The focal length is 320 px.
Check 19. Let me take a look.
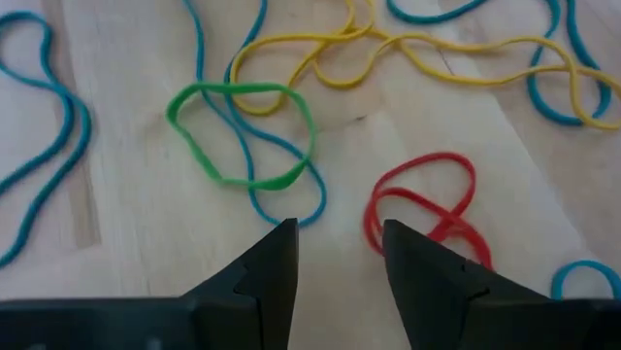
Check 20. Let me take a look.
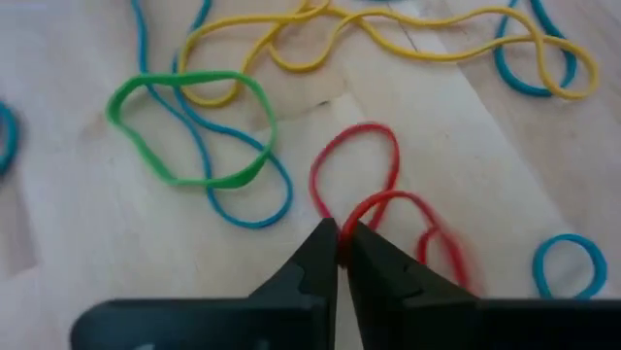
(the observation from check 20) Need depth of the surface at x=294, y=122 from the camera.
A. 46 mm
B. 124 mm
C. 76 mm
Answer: B
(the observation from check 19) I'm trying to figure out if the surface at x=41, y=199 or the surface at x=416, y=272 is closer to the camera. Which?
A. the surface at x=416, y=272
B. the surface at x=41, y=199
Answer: A
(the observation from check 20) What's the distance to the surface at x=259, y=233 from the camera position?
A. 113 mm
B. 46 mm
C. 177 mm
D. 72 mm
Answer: A
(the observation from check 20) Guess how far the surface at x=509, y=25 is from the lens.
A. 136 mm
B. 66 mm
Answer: A
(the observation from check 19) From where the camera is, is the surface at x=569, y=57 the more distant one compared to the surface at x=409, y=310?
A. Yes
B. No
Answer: A
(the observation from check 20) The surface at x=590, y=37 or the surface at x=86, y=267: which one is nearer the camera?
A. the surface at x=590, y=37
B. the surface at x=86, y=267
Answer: B
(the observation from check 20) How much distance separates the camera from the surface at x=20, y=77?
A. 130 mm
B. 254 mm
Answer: A
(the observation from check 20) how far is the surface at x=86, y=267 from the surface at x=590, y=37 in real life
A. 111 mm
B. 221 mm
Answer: B
